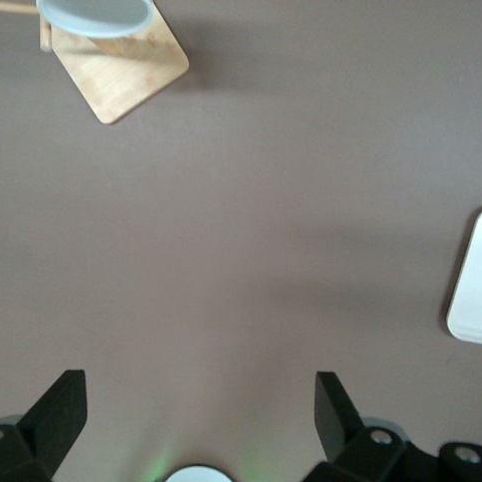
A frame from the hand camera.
Align with the white cup at (95,19): left or right? Left.
The white cup at (95,19) — how far ahead of the fingertips along the approach axis, in cm? 21.9 cm.
